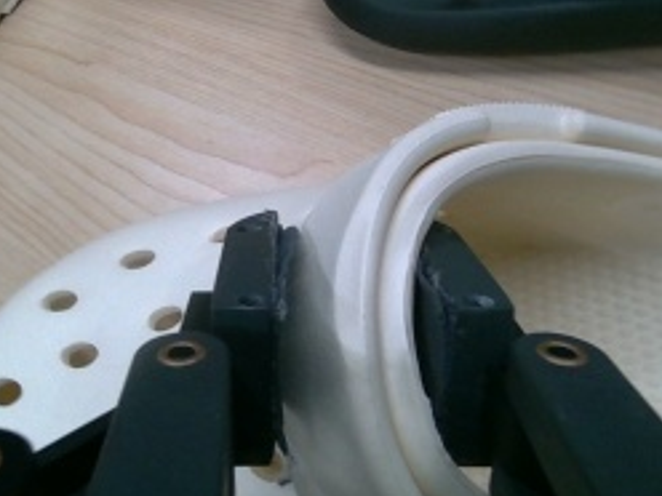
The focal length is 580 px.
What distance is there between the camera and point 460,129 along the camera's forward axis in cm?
10.9

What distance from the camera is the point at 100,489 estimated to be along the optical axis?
5.1 cm

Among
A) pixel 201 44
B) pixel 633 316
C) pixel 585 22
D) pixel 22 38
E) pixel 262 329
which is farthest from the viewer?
pixel 22 38

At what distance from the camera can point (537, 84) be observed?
0.208m

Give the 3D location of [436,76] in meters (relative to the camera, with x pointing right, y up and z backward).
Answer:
(0.039, 0.065, -0.219)

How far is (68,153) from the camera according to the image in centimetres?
24.5

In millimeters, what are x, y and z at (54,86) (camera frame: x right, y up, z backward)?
(-131, 77, -264)

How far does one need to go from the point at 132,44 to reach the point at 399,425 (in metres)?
0.242

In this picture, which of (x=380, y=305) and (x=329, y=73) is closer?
(x=380, y=305)

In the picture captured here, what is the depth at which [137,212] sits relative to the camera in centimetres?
22.3

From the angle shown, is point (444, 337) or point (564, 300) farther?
point (564, 300)

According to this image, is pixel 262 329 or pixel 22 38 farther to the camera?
pixel 22 38

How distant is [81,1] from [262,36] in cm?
11.2

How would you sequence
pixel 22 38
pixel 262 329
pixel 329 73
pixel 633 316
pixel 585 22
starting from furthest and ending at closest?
pixel 22 38
pixel 329 73
pixel 585 22
pixel 633 316
pixel 262 329

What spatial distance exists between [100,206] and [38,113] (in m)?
0.070

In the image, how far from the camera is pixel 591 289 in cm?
17.3

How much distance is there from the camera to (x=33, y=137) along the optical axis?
25.4 centimetres

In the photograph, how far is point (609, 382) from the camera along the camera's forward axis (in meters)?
0.068

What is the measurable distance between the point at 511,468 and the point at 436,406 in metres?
0.012

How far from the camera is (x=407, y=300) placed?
0.285ft

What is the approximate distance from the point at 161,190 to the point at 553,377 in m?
0.185

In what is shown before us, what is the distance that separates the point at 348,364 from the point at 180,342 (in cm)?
2.4

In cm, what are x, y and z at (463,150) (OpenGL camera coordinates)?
(2.4, 1.8, -10.8)
